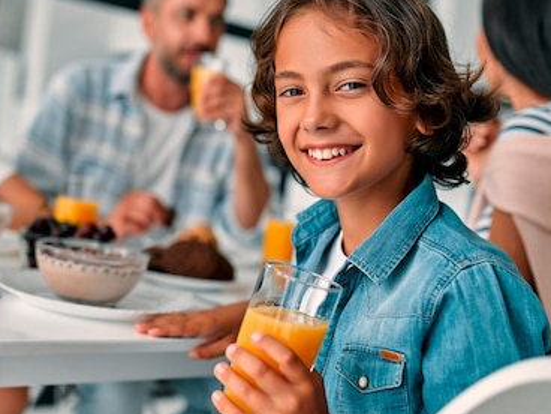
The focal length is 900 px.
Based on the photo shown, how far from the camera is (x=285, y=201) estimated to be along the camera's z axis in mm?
3790

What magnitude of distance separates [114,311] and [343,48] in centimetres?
48

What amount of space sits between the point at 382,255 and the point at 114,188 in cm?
173

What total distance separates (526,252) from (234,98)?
902 mm

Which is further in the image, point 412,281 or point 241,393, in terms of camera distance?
point 412,281

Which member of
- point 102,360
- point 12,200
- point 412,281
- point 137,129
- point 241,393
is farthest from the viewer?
point 137,129

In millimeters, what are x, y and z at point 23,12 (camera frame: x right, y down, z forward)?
(-1963, -1510, 6855)

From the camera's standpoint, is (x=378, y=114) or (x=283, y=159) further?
(x=283, y=159)

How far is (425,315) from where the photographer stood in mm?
980

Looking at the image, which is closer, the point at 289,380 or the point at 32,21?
the point at 289,380

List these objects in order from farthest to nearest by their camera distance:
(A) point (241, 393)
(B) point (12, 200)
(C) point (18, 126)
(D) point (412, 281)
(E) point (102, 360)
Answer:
(C) point (18, 126) → (B) point (12, 200) → (E) point (102, 360) → (D) point (412, 281) → (A) point (241, 393)

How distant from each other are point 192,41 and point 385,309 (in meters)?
1.80

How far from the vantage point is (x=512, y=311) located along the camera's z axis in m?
0.97

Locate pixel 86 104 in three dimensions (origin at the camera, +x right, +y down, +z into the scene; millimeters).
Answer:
(-570, -309, 2665)

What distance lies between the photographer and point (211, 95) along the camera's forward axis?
7.08 feet

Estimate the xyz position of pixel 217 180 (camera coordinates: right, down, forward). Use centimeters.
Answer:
(-17, -8, 270)

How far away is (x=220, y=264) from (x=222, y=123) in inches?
28.5

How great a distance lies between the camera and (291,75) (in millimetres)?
1120

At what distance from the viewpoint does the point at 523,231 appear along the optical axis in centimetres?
152

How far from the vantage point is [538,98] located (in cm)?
165

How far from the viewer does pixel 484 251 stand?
102 cm

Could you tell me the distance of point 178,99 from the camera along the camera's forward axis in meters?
2.78

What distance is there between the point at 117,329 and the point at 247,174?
126 centimetres
